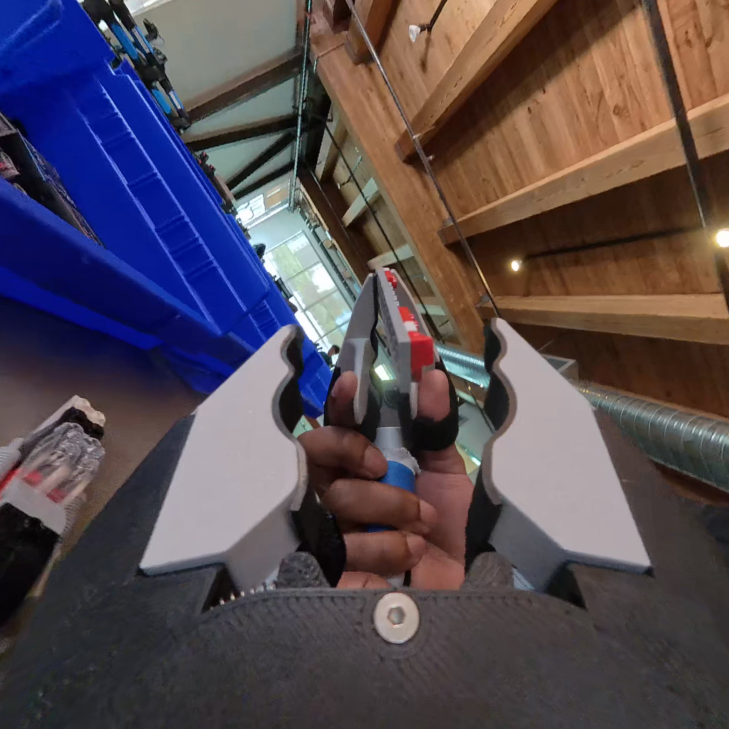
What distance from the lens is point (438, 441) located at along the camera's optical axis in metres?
0.21

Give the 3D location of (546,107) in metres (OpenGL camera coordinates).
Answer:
(1.480, 2.046, -2.886)

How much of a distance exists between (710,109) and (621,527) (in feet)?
8.90

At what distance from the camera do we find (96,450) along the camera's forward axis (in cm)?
14.2

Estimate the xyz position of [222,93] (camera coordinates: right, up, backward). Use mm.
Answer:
(-1717, 3381, -4885)

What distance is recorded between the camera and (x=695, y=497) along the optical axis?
369.0cm

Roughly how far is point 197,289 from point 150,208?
83mm

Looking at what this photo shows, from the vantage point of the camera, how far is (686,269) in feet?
8.48

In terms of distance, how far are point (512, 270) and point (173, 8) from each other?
415.9cm

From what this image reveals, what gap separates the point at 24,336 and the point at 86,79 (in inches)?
11.82

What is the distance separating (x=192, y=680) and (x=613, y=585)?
0.06 metres

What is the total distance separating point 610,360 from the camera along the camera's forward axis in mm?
3888

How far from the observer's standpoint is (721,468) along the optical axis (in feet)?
6.88

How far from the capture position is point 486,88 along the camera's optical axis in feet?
10.90

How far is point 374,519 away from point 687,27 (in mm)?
3044

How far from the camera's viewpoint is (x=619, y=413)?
9.028 feet

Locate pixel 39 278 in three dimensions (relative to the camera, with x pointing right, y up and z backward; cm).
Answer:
(-13.2, 3.5, -16.8)

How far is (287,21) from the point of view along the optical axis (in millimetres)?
4304
